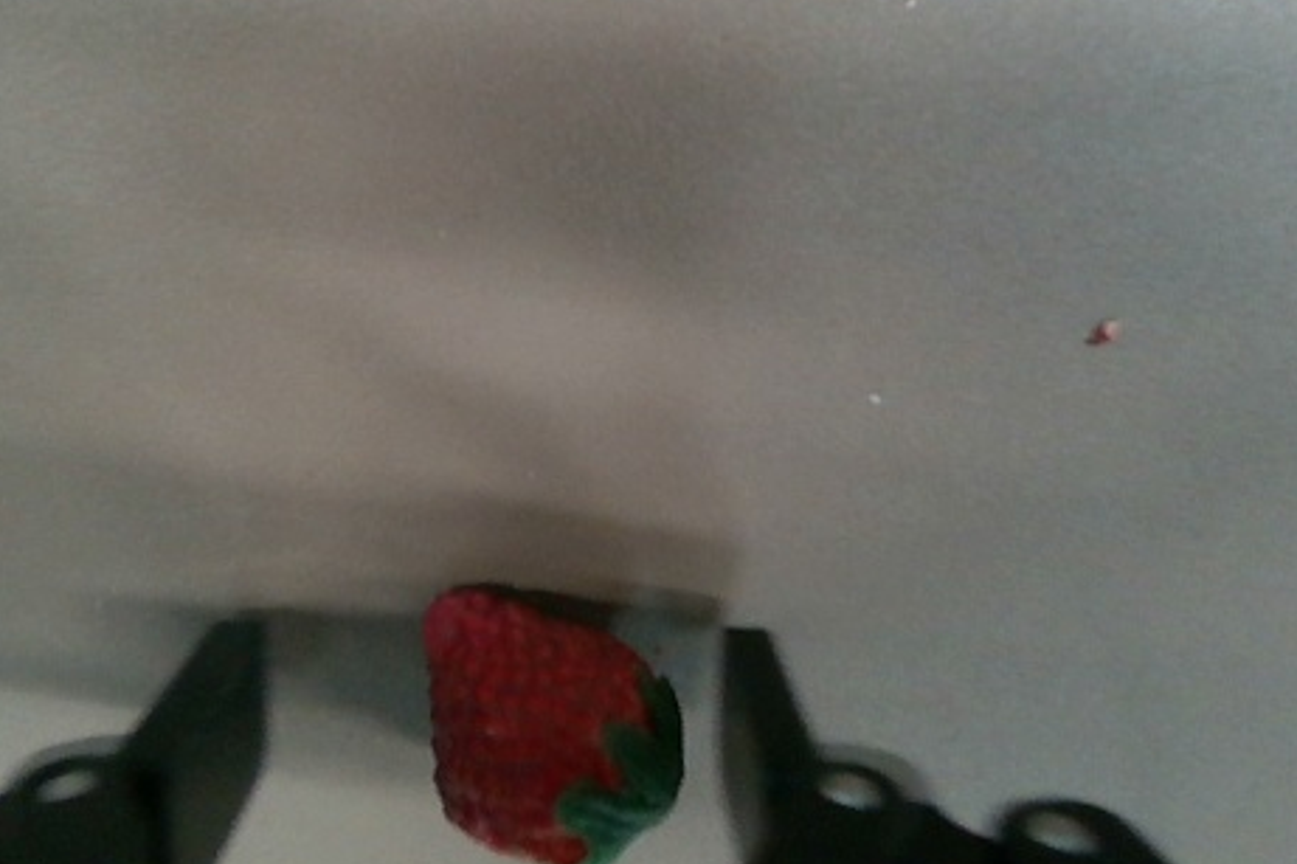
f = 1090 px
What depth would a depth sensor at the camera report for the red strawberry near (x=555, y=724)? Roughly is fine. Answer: 132 millimetres
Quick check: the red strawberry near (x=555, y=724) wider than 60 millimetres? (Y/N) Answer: N
